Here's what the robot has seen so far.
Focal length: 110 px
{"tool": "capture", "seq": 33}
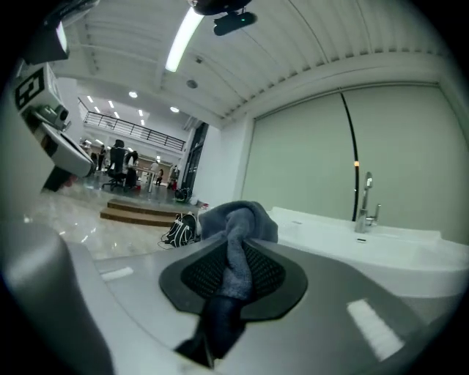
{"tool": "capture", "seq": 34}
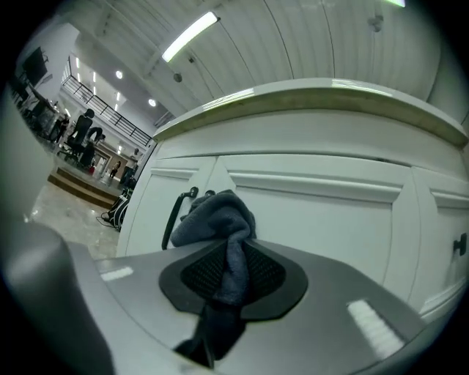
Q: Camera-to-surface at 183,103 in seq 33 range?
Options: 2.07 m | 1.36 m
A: 2.07 m
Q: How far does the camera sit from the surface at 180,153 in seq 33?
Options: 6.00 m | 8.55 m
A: 6.00 m
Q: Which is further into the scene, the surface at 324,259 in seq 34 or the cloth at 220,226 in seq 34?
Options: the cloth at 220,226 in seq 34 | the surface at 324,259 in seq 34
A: the cloth at 220,226 in seq 34
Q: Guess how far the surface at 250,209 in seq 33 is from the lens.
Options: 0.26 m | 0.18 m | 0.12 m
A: 0.12 m
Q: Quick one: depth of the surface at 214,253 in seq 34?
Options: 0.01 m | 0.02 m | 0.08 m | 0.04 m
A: 0.08 m
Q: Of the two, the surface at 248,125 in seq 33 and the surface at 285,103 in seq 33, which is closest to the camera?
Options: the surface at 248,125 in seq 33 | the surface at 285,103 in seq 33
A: the surface at 285,103 in seq 33
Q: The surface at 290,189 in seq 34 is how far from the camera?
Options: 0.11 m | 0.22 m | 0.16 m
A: 0.11 m
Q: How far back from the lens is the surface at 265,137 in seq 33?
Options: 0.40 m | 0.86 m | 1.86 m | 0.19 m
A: 1.86 m
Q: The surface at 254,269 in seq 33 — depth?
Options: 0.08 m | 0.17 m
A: 0.08 m
